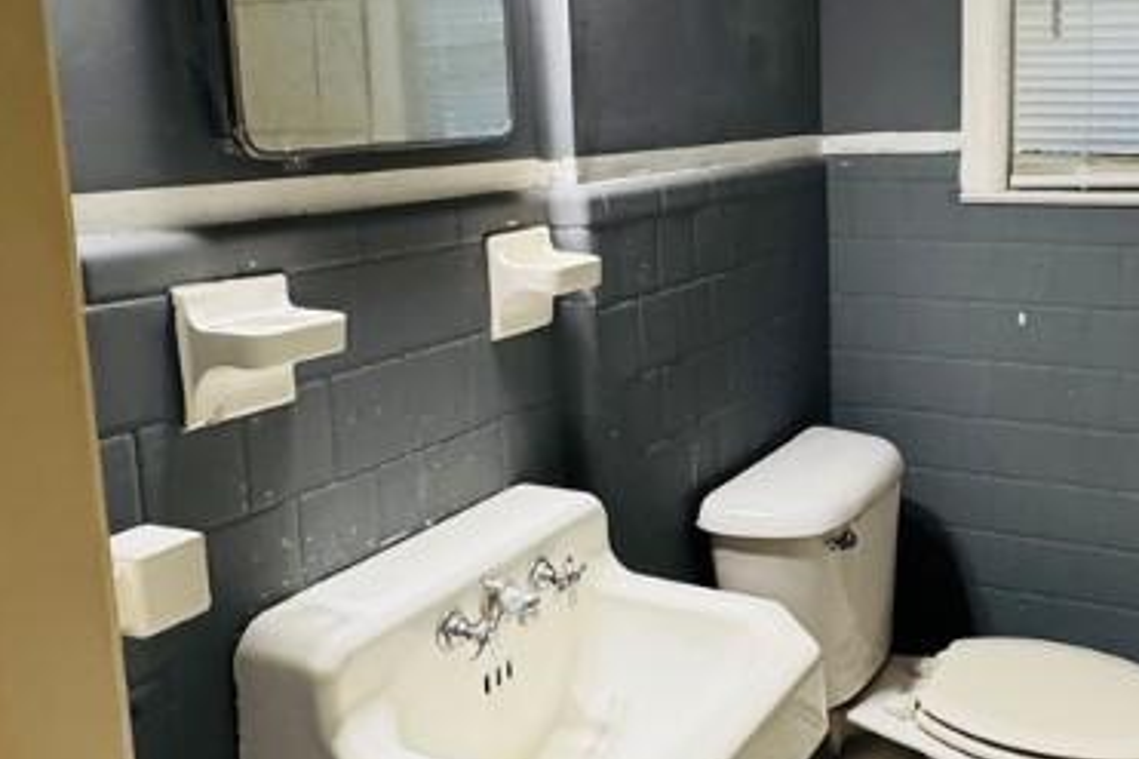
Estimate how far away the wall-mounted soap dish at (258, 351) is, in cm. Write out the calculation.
Edges: (173, 335), (347, 335)
True span ≈ 15.0 cm
Apparent span = 347 - 173 = 174 px
Focal length ≈ 1130 px
Distance from the camera = focal length * true span / apparent span = 1130 * 15.0 / 174 = 97.4 cm
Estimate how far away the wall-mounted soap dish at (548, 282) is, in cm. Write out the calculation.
Edges: (487, 283), (600, 283)
True span ≈ 14.0 cm
Apparent span = 600 - 487 = 113 px
Distance from the camera = focal length * true span / apparent span = 1130 * 14.0 / 113 = 140.0 cm
